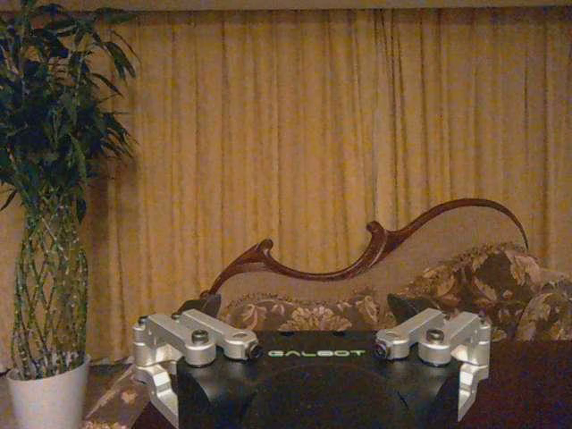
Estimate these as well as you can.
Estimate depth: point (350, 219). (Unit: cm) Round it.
233 cm
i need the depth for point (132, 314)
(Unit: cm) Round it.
230 cm
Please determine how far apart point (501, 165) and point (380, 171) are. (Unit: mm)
839 mm
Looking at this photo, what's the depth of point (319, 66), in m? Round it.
2.31 m
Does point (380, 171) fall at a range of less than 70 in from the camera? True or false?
false
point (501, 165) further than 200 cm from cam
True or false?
true
